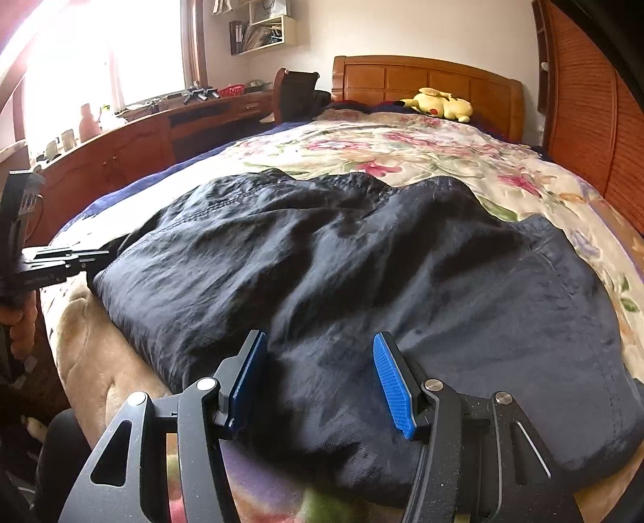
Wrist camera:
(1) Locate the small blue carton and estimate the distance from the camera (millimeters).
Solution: I don't see a small blue carton.
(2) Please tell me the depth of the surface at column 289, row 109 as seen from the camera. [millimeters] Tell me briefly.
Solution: 1227 mm.
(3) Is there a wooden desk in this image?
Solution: yes
